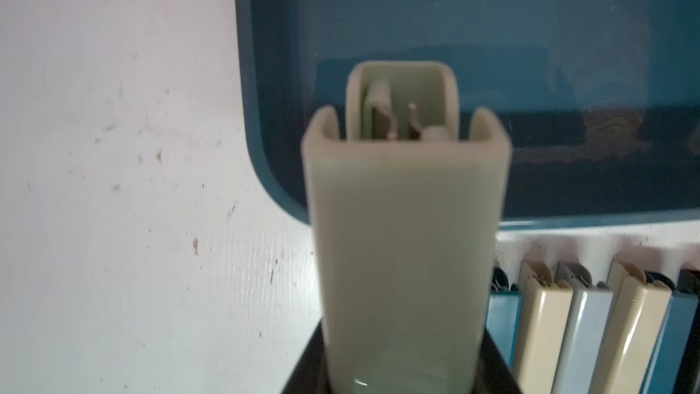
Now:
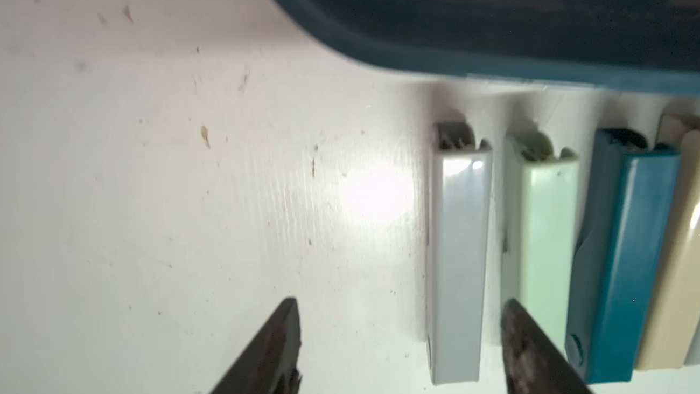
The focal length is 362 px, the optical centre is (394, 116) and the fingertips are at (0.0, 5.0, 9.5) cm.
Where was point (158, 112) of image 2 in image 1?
[164, 225]
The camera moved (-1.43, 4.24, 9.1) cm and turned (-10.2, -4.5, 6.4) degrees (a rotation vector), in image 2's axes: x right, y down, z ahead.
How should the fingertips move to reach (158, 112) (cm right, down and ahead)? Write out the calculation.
Same point in image 1: (164, 225)
Lens distortion: small, but non-square pixels can throw off triangulation
Depth ≈ 18.1 cm
Right of the camera = (x − centre x) × depth ÷ focal length = (158 − 394) × 18.1 ÷ 362 = -11.8 cm
Down from the camera = (y − centre y) × depth ÷ focal length = (112 − 116) × 18.1 ÷ 362 = -0.2 cm
From the fingertips = (right, down, depth) − fingertips = (-11.8, -0.2, 18.1) − (0.0, 5.0, 9.5) = (-11.8, -5.2, 8.6) cm
Between the fingers? no
